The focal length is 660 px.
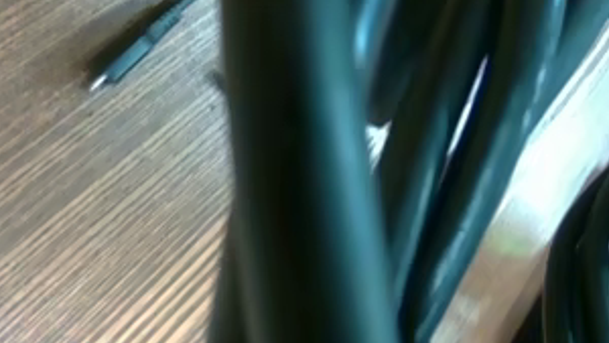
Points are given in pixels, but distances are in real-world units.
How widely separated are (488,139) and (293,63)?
0.028 meters

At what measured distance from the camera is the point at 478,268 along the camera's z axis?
1.297 feet

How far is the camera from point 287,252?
6.2 centimetres

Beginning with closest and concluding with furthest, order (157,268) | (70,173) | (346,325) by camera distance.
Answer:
1. (346,325)
2. (70,173)
3. (157,268)

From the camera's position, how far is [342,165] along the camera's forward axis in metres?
0.063

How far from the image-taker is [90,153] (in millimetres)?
238

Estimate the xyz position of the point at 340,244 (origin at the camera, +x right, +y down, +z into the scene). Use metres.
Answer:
(0.003, 0.007, 0.063)

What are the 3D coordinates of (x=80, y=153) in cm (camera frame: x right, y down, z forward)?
(-7.8, -0.7, 23.6)

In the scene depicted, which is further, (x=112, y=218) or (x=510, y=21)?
(x=112, y=218)

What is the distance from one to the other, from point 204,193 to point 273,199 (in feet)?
0.689

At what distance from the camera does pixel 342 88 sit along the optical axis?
6.3cm

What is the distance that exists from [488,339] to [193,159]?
0.792 feet

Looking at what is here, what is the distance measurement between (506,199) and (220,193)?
0.685ft

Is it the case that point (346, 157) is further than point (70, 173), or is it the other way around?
point (70, 173)

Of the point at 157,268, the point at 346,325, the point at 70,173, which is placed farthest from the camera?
the point at 157,268

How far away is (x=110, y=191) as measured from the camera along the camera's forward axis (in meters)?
0.245

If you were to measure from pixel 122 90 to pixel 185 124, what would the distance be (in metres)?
0.029

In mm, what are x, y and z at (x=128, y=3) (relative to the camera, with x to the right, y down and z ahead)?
(-63, -61, 238)

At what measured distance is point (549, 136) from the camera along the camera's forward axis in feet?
1.409

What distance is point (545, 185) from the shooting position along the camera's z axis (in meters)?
0.434

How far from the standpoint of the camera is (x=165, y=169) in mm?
257

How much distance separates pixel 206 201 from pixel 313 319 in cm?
21.2
